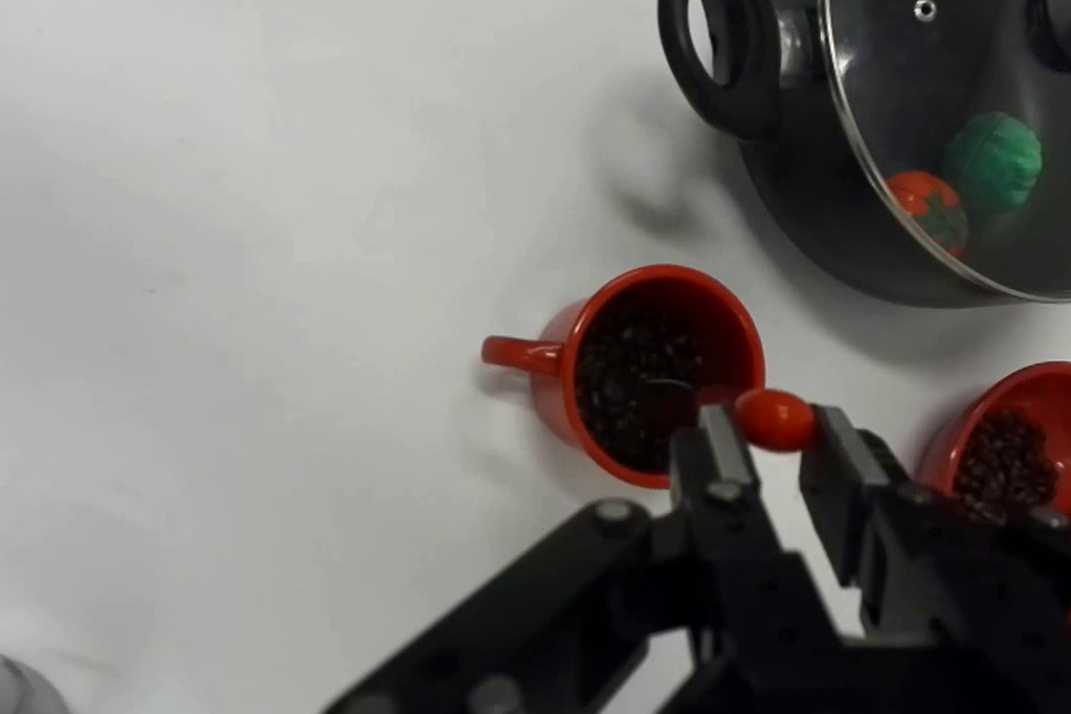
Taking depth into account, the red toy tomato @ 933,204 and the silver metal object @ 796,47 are 0.140 m apart.
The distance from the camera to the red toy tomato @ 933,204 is 0.411 m.
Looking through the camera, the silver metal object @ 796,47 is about 0.317 m away.
